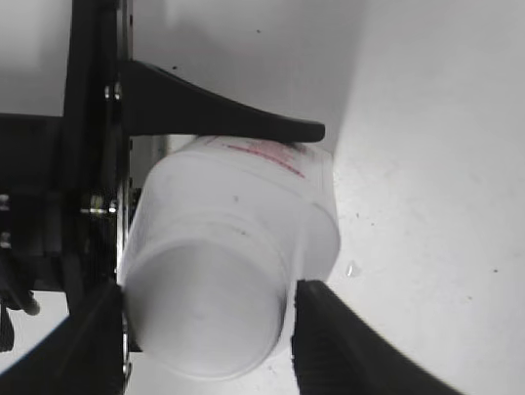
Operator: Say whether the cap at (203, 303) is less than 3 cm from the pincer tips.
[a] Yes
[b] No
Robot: a
